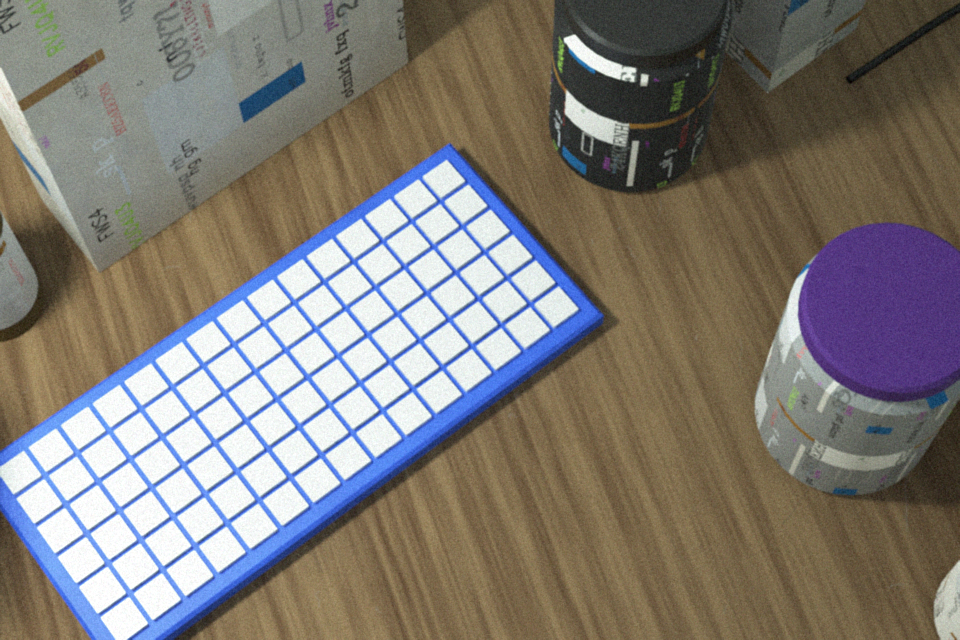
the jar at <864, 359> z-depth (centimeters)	77.3
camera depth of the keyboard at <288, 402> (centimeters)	89.7
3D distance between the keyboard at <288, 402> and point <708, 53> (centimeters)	27.0
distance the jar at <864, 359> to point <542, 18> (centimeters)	32.8
